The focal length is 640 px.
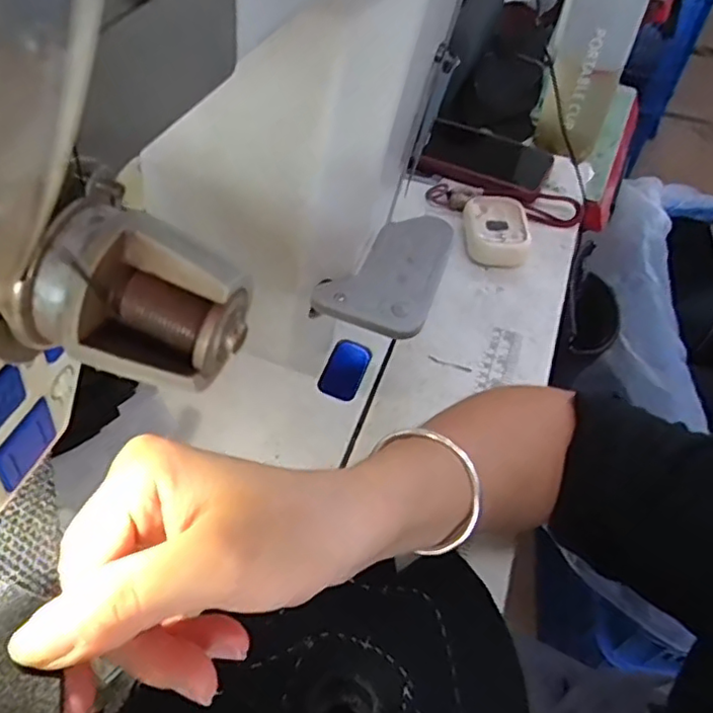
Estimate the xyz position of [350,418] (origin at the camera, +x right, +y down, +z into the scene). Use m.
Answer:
(-0.004, 0.043, 0.444)

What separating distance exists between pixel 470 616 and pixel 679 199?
76.2cm

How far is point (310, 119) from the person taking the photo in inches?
12.15

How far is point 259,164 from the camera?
338mm

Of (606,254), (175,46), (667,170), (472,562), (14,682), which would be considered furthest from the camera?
(667,170)

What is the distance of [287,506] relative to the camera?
0.643 feet

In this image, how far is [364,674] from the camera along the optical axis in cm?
31.3

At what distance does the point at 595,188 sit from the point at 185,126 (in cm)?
51.1

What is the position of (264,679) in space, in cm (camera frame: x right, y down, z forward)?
(-4.4, 15.4, 30.5)

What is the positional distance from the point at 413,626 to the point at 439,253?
23.3 centimetres

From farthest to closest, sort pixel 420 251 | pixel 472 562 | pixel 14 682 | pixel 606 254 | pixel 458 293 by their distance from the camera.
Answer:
pixel 606 254 > pixel 458 293 > pixel 420 251 > pixel 472 562 > pixel 14 682

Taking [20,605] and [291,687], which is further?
[291,687]

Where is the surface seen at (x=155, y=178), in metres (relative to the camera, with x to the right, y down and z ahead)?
(-0.114, -0.101, 0.362)

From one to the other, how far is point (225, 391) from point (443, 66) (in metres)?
0.252

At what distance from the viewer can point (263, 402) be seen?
44.0 cm

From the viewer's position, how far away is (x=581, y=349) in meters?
0.551

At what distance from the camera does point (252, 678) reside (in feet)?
0.998

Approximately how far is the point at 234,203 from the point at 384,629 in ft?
0.798

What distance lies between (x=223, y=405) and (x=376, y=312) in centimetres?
12.8

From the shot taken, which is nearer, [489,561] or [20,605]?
[20,605]

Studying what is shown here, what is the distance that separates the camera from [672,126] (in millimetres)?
1840

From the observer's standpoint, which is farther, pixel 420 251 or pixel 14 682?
pixel 420 251

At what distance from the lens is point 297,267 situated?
380mm
